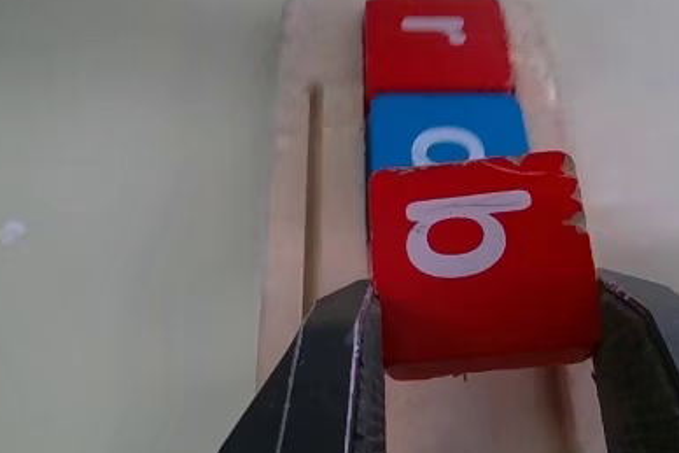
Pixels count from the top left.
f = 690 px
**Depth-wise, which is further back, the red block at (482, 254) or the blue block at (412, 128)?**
The blue block

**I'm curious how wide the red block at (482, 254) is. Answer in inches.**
1.2 in

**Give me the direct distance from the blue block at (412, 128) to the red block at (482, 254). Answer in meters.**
0.052 m

